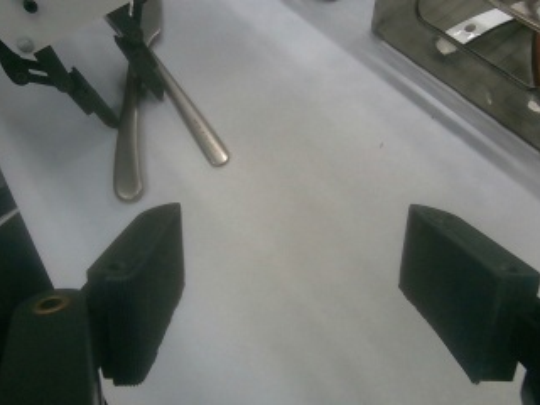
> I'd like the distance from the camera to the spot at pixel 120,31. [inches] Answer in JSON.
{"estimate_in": 8.4}
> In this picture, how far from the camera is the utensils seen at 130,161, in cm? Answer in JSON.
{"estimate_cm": 22.9}
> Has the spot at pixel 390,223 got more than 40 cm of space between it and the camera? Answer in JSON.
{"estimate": false}
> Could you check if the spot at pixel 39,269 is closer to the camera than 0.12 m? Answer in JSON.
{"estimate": false}
